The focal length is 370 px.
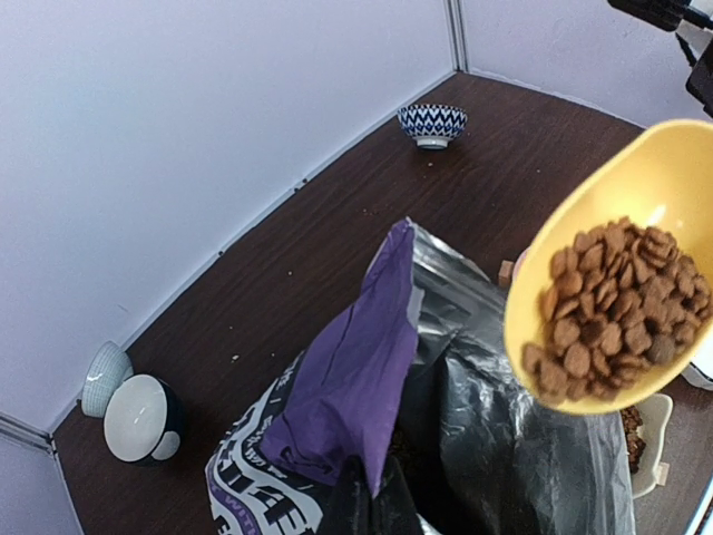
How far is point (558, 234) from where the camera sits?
95 mm

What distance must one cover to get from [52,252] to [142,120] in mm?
221

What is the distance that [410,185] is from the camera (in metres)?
0.562

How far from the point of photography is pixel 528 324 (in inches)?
3.67

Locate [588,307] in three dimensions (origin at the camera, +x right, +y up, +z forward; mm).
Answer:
(58, -7, 86)

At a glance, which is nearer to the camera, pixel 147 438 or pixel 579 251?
pixel 579 251

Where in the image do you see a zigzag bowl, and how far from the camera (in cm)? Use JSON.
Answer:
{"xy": [433, 124], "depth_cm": 52.9}

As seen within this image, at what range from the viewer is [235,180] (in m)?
0.565

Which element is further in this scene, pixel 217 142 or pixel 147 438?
pixel 217 142

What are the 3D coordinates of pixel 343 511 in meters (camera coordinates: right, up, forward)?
(-0.005, -0.047, 0.066)

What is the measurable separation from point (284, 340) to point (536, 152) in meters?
0.480

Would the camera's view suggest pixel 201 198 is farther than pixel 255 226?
No

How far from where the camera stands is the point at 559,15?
53.7 centimetres

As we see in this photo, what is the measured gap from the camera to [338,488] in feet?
0.245

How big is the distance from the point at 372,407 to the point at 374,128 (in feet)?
2.256

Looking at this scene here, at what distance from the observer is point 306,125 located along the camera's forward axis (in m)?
0.608

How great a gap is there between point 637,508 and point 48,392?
2.675 ft

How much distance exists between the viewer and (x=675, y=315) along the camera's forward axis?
3.05 inches
